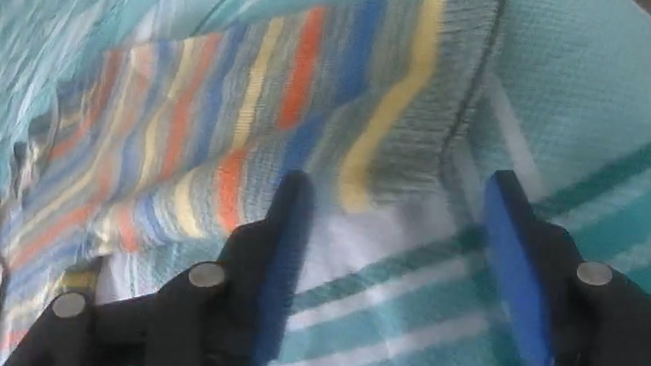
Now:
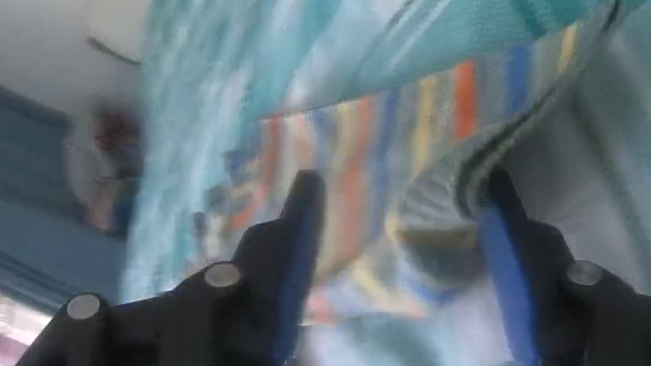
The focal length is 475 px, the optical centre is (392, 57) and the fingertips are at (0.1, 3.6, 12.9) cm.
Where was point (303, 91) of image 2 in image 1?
[152, 27]
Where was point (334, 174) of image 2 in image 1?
[166, 103]
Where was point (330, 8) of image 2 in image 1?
out of view
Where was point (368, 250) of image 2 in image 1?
[188, 176]
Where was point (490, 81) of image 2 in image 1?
[337, 25]
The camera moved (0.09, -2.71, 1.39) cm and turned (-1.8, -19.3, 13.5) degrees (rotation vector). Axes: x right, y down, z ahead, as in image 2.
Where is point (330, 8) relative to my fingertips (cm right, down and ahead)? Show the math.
Same point in image 1: out of view, so can't triangulate
Estimated depth ≈ 34.0 cm
Right of the camera = (x - centre x) * depth / focal length = (330 - 392) * 34.0 / 475 = -4.4 cm
Down from the camera = (y - centre y) * depth / focal length = (8 - 57) * 34.0 / 475 = -3.5 cm
From the fingertips = (right, down, depth) - fingertips = (-4.4, -3.5, 34.0) - (0.1, 3.6, 12.9) = (-4.5, -7.1, 21.1) cm
Between the fingers? no
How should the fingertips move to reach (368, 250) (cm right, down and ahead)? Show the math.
Same point in image 1: (188, 176)
Lens distortion: noticeable, but triangulation still works here
Corrected for the turn = (188, 176) rotated by (1.8, 19.3, -13.5) degrees = (387, 175)
Parallax in y = 175 - 250 = -75 px
Pixels from centre = 175 - 57 = 118 px
Depth = (focal length * move down - pixels from centre * move ahead) / parallax = (475 * (-2.71) - 118 * 1.39) / (-75) = (-1287.25 - 164.02) / (-75) = -1451.27 / (-75) = 19.4 cm
Right of the camera ≈ -1.0 cm
Down from the camera ≈ 8.3 cm
From the fingertips = (right, down, depth) - fingertips = (-1.0, 8.3, 19.4) - (0.1, 3.6, 12.9) = (-1.1, 4.7, 6.5) cm
Between the fingers? no
